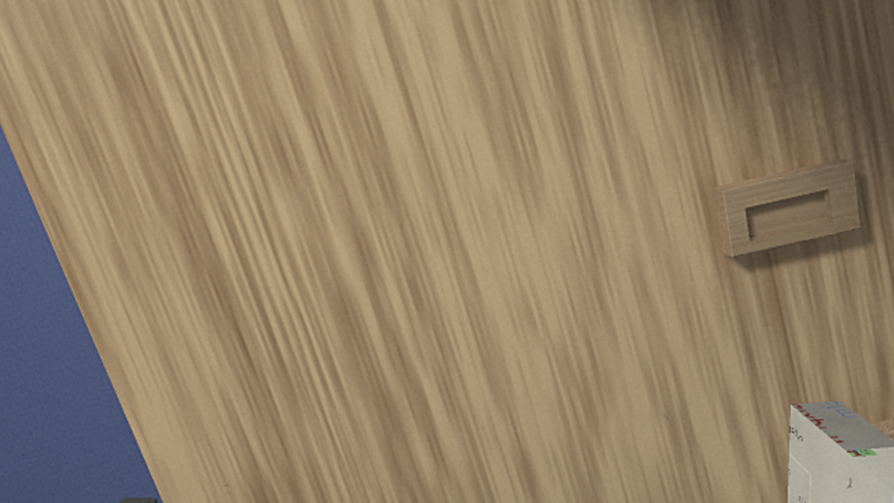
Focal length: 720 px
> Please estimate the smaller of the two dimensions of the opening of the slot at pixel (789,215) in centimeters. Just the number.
1.7
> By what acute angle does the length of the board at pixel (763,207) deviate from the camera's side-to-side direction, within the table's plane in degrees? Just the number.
13
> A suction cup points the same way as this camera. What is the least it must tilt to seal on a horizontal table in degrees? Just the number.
12
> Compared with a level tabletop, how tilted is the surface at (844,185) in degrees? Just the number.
0
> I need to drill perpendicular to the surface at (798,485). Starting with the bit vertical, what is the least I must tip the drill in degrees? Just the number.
90
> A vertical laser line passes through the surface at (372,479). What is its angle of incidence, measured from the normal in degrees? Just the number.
0
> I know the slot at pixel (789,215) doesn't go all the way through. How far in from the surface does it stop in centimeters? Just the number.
0.5
